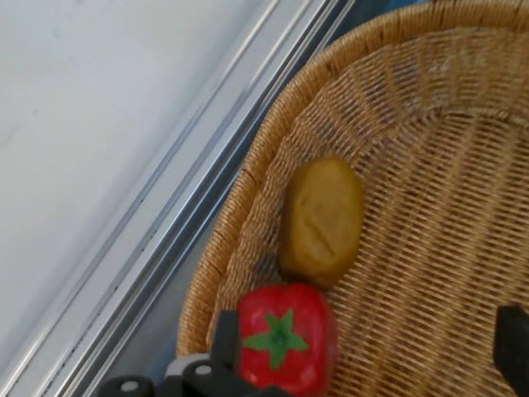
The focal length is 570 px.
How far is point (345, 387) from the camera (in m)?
0.387
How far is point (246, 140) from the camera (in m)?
0.519
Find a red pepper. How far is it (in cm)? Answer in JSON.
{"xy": [287, 339], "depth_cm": 35.0}
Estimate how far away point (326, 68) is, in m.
0.410
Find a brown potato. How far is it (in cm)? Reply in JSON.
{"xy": [321, 221], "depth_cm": 37.3}
